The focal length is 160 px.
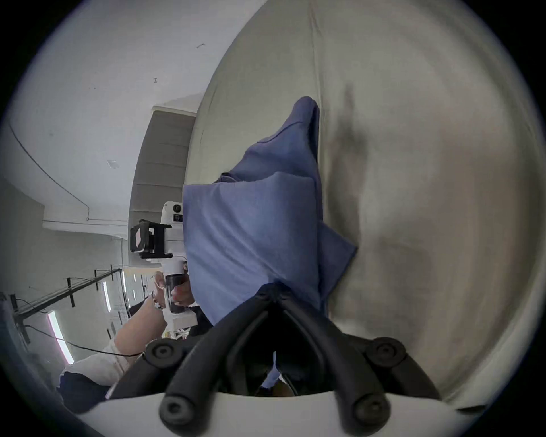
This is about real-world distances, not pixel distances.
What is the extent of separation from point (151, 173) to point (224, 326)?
110.7 cm

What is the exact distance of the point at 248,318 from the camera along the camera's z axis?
6.9 centimetres

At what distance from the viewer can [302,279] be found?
0.338 ft

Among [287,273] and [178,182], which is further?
[178,182]

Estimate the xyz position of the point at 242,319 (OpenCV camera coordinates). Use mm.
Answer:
(-15, 49, 68)

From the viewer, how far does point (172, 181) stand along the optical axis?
0.889m

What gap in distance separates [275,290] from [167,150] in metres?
1.175

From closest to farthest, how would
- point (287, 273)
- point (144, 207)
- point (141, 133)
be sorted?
point (287, 273)
point (144, 207)
point (141, 133)

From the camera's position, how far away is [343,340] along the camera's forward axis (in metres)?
0.050

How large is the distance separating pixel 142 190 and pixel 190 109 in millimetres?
741

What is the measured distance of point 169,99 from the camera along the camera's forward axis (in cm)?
81.9

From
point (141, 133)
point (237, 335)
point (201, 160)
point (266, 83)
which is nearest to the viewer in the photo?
point (237, 335)

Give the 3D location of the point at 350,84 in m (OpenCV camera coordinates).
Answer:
(0.054, -0.094, 0.079)

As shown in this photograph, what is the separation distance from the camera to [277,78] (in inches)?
5.37

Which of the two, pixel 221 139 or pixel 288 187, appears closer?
pixel 288 187

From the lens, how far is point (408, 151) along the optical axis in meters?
0.059

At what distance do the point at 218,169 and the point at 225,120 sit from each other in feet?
0.348

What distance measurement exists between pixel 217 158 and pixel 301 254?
0.252m

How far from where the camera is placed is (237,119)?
21.8 cm

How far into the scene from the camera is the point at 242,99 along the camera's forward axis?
0.211 meters

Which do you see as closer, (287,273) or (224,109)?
(287,273)

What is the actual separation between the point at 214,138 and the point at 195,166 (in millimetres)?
253

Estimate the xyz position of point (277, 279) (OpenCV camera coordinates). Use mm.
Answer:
(4, 43, 108)
